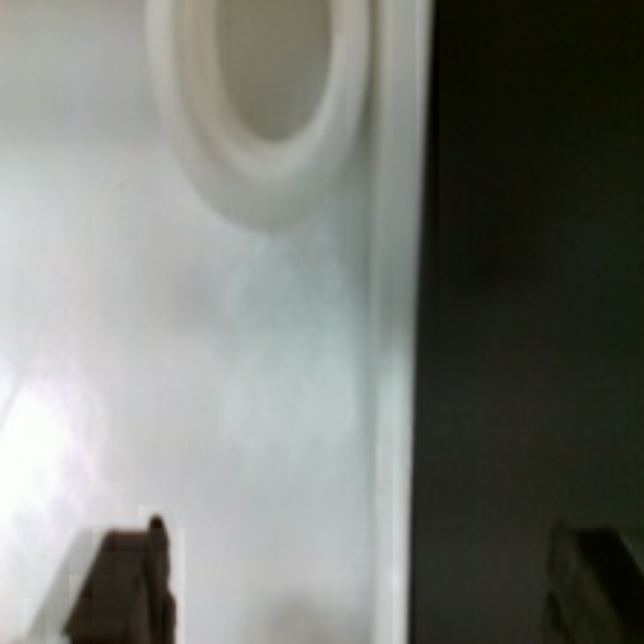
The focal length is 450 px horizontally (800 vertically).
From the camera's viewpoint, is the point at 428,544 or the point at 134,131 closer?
the point at 134,131

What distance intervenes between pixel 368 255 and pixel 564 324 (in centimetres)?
4.9

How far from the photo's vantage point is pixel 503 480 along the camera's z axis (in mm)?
120

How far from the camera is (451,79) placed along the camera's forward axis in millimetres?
98

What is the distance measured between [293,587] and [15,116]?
0.092 meters

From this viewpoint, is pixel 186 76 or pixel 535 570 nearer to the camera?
pixel 186 76

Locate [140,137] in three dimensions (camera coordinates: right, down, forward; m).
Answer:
(-0.039, -0.023, 0.100)

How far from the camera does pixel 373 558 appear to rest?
12.4cm

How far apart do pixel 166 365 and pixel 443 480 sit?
0.073 m

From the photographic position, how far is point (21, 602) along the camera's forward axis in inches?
5.07

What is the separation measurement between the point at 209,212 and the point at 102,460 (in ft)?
0.156

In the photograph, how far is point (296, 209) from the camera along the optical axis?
0.334 ft

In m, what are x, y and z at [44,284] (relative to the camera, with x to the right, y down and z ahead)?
(-0.064, -0.005, 0.107)

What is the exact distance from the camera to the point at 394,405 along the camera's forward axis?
11.3 cm

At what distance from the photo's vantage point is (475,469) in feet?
0.392

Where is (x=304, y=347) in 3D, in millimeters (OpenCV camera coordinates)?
(-4, 4, 111)

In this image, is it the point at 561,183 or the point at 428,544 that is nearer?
the point at 561,183

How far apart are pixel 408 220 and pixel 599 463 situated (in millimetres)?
65

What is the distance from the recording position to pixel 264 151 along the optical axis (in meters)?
0.098

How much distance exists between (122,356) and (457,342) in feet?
0.267

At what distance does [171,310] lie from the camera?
0.109 metres
